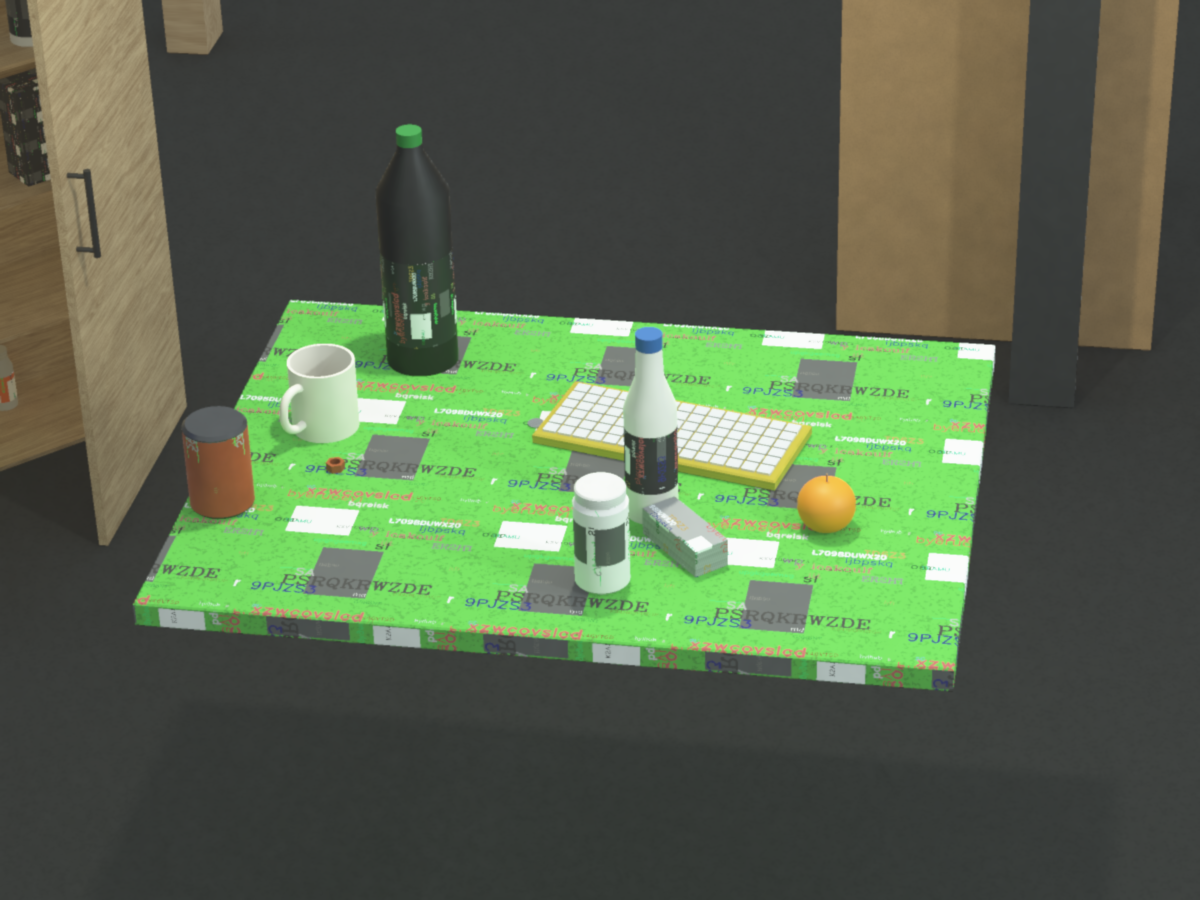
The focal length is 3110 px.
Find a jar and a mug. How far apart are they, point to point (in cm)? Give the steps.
Jar: pixel (601, 533), depth ≈ 332.6 cm
Mug: pixel (321, 394), depth ≈ 361.9 cm
Gap in the image plane ≈ 36.1 cm
Depth gap = 361.9 − 332.6 = 29.3 cm
Total distance = √(gap in the image plane² + depth gap²) = √(36.1² + 29.3²) = 46.5 cm
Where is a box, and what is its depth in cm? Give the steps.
Pixel: (685, 536)
Edge pixels: (669, 555), (700, 517)
Apparent size = √((700 − 669)² + (555 − 517)²) = 49 px
Real size ≈ 5.4 cm
Distance = focal length × real size / apparent size = 3110 × 5.4 / 49 = 342.7 cm
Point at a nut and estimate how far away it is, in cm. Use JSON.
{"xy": [335, 465], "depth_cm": 359.3}
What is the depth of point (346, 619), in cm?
334.9
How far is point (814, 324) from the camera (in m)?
5.28
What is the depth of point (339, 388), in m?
3.62
